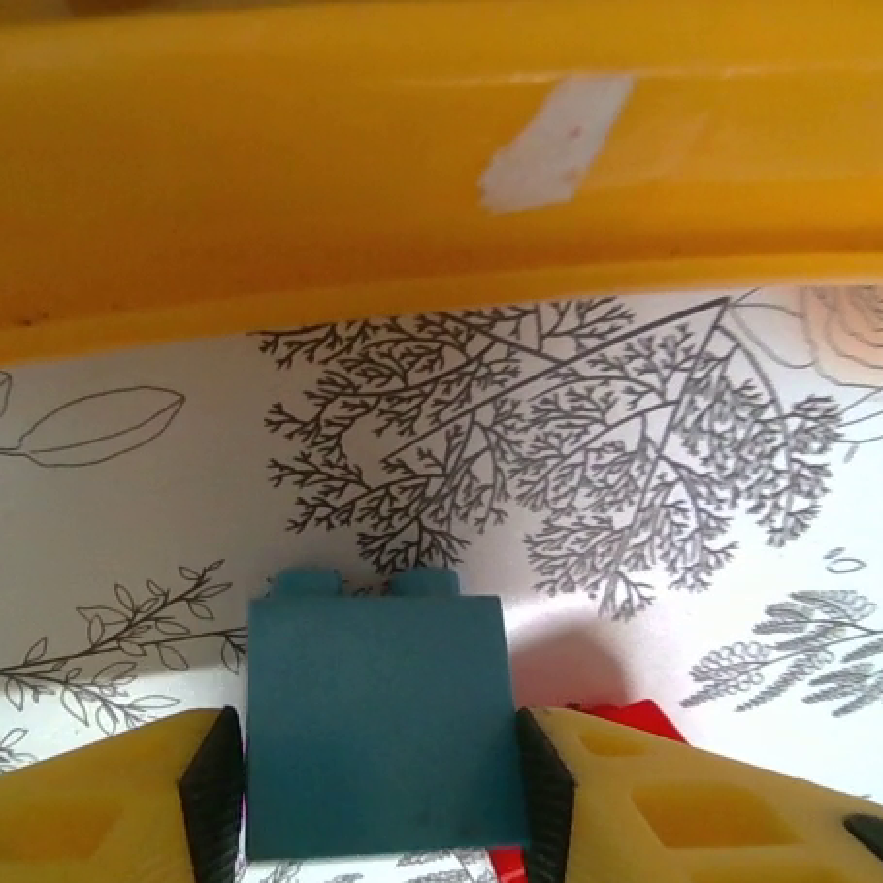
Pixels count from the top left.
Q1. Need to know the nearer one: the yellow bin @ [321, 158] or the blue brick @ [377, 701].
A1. The yellow bin

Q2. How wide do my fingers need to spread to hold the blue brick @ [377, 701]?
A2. Roughly 3.1cm

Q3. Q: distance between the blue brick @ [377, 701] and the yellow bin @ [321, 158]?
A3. Roughly 6.1cm

